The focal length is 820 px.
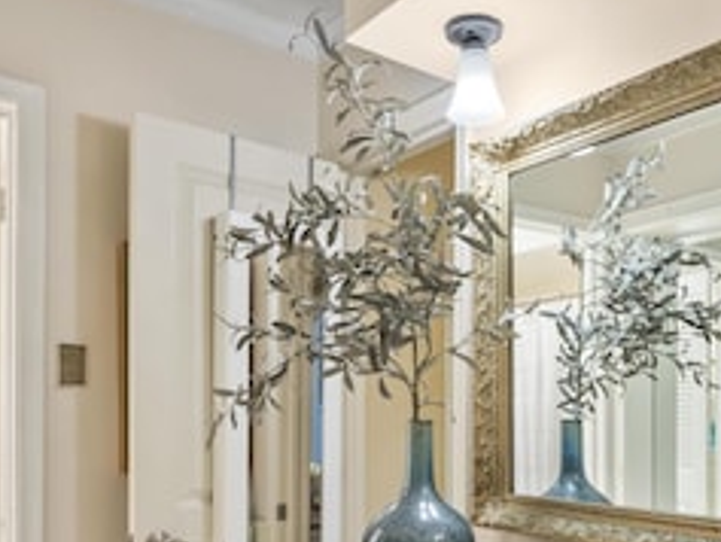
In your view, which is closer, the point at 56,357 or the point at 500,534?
the point at 500,534

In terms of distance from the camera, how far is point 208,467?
2.32 m

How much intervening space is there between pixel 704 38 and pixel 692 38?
0.03 meters

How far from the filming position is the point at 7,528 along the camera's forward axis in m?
2.15

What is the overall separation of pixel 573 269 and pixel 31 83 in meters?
1.50

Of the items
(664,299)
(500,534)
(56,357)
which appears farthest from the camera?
(56,357)

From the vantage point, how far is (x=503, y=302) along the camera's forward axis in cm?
183

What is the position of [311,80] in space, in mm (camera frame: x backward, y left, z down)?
(-2858, 129, -587)

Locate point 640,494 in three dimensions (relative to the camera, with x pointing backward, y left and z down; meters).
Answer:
(-1.46, -0.54, 0.42)

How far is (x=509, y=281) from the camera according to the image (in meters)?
1.83

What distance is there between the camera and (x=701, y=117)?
1458 mm

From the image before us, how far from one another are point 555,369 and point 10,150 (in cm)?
149

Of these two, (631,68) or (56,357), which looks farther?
(56,357)

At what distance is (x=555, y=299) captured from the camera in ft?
5.65

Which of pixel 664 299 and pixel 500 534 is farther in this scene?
pixel 500 534

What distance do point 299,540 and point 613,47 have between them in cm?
161

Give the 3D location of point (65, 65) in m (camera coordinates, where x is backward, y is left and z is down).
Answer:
(-2.44, 0.75, -0.51)

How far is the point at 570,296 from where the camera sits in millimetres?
1688

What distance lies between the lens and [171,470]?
2264 millimetres

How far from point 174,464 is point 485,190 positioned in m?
1.12

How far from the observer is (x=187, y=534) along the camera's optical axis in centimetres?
225

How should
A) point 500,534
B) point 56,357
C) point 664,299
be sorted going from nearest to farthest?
point 664,299 → point 500,534 → point 56,357

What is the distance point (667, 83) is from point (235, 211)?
51.8 inches
